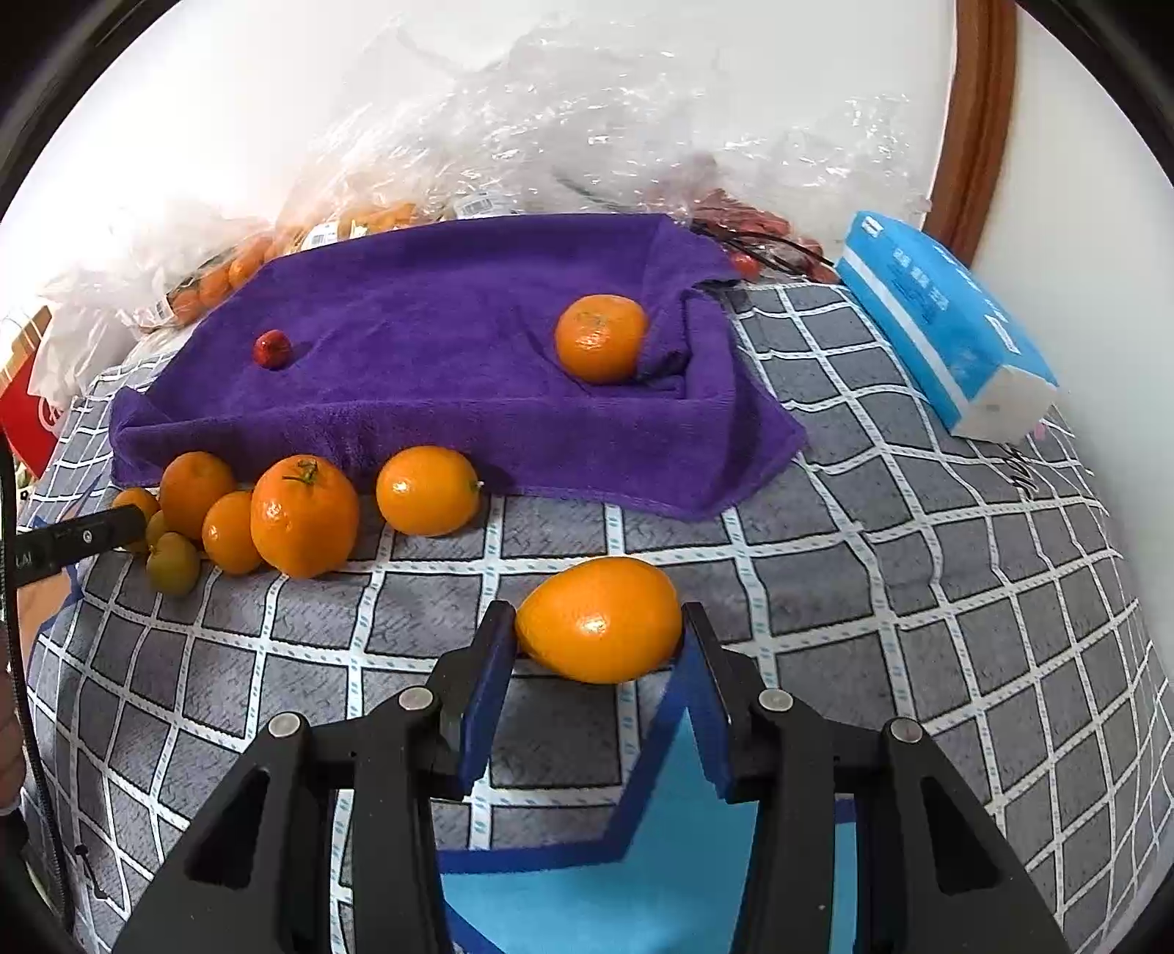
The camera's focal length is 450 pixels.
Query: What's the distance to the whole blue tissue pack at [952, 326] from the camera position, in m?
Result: 0.165 m
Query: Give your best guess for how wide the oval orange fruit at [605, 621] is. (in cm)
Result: 3.8 cm
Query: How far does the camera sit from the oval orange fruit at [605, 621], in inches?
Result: 3.8 in
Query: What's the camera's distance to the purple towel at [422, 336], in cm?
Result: 23.0 cm
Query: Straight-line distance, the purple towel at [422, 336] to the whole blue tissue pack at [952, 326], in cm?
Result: 28.7 cm
